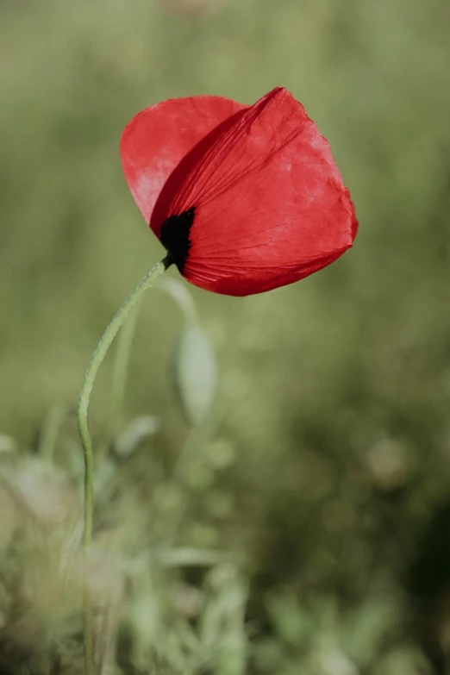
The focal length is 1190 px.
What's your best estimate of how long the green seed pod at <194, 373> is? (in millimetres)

About 25 millimetres

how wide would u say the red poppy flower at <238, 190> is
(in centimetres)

About 4.7 centimetres

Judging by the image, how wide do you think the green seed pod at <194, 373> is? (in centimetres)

About 1.1 centimetres

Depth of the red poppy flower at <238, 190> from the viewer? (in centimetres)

About 22.4 centimetres

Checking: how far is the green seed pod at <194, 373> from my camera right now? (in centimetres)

About 30.4 centimetres

